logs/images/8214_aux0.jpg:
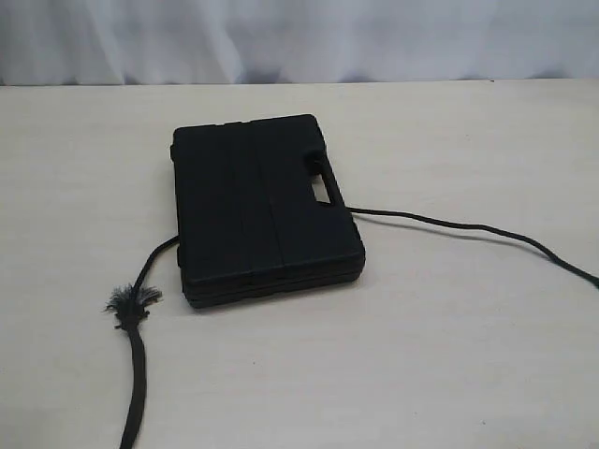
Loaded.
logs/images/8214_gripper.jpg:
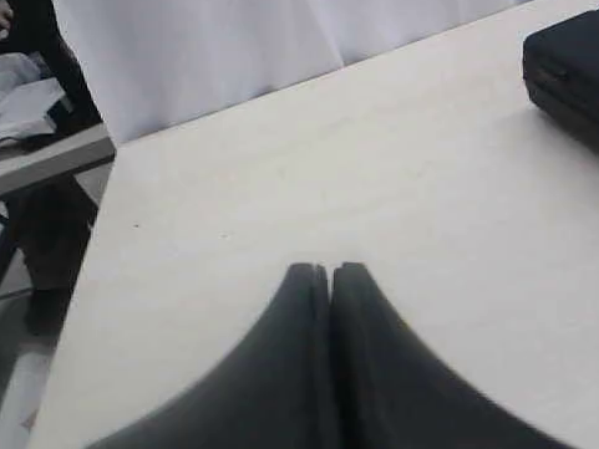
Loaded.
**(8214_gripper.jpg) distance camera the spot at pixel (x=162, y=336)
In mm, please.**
roughly 427 mm

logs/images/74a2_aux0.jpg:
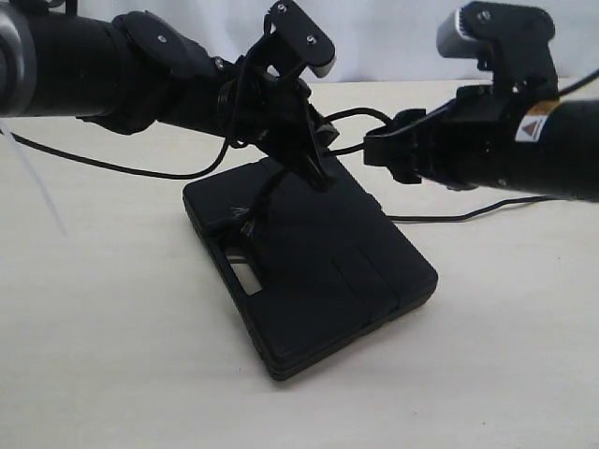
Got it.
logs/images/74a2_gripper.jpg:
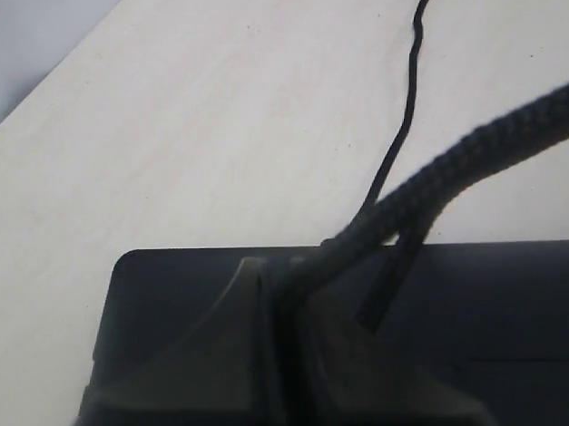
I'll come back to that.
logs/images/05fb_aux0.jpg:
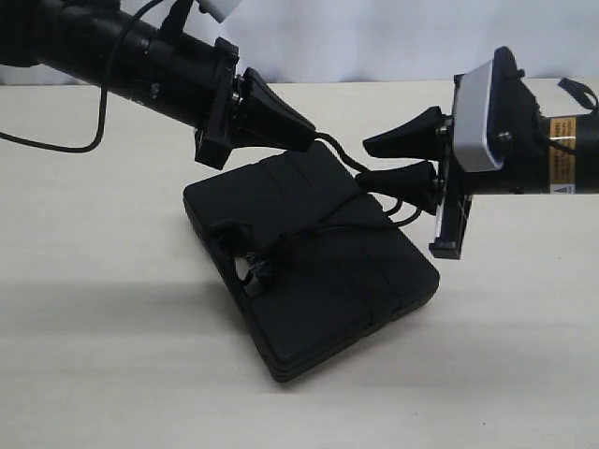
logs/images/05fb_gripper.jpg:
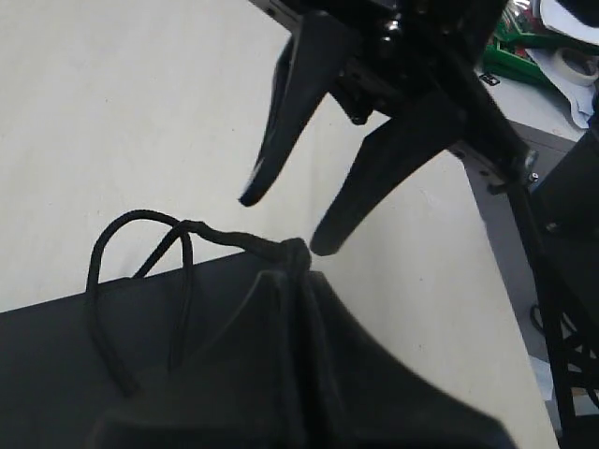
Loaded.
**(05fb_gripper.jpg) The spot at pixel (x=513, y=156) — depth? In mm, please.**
roughly 170 mm

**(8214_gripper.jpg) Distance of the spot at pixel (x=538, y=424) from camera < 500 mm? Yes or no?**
yes

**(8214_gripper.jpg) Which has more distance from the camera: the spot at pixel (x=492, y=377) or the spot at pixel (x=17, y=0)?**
the spot at pixel (x=17, y=0)

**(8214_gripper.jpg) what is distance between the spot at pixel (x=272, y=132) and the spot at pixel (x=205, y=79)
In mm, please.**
roughly 110 mm

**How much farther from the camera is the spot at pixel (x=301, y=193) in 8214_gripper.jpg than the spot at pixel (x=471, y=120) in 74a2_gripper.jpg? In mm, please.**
145 mm

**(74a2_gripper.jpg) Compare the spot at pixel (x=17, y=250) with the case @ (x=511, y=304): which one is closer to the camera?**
the case @ (x=511, y=304)

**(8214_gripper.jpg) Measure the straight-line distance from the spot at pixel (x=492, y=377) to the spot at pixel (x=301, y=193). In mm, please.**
roughly 234 mm

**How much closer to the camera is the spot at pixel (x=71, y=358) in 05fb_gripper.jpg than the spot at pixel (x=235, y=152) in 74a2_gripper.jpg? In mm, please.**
107 mm

